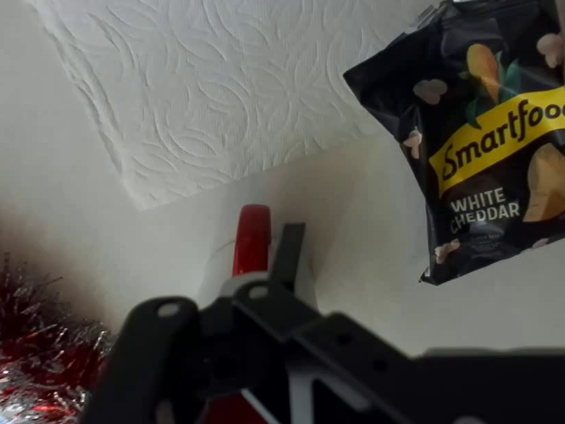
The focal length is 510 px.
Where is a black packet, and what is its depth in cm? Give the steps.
Pixel: (460, 88)
Edges: (438, 5), (529, 247)
Apparent size = √((529 - 438)² + (247 - 5)²) = 259 px
True size ≈ 14.9 cm
Distance from the camera = focal length · true size / apparent size = 510 · 14.9 / 259 = 29.3 cm
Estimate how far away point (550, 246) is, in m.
0.358
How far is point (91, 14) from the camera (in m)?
0.273
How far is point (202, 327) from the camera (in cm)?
11.0
